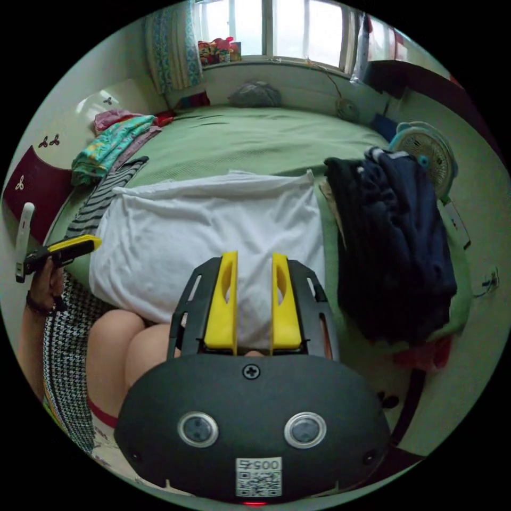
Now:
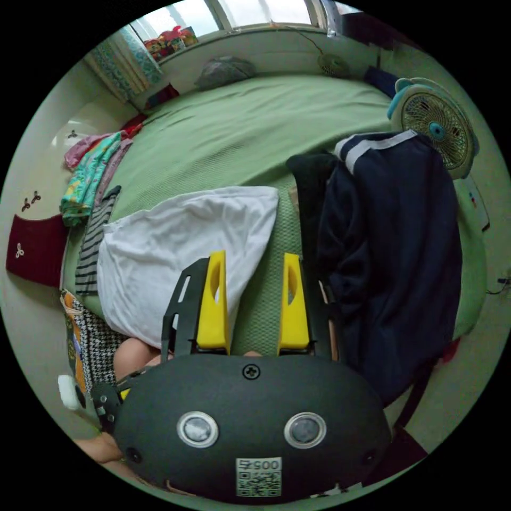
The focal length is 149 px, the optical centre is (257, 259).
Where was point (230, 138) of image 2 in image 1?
[266, 144]
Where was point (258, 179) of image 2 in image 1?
[294, 172]
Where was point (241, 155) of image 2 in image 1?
[277, 156]
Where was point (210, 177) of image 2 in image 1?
[249, 165]
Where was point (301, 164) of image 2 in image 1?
[336, 164]
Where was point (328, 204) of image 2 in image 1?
[365, 171]
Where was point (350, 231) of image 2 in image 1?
[381, 181]
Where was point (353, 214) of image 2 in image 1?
[381, 175]
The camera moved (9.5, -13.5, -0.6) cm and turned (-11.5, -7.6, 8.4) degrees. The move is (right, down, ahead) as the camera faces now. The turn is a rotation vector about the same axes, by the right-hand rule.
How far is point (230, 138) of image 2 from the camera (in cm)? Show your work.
Same point in image 1: (266, 144)
Lens distortion: too large to triangulate
Depth ≈ 34.4 cm
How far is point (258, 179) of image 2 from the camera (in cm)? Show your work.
Same point in image 1: (294, 172)
Lens distortion: too large to triangulate
Depth ≈ 27.7 cm
